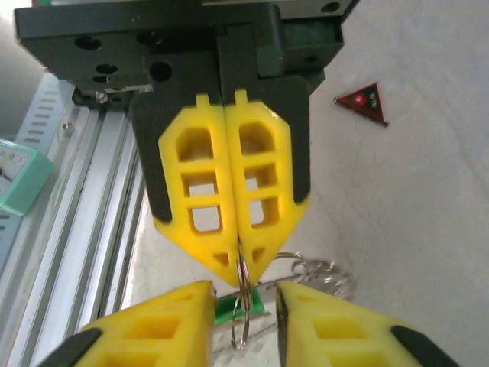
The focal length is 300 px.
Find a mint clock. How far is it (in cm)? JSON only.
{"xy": [26, 170], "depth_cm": 27.6}
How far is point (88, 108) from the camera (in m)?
0.34
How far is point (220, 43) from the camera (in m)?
0.08
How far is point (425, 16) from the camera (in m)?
0.44
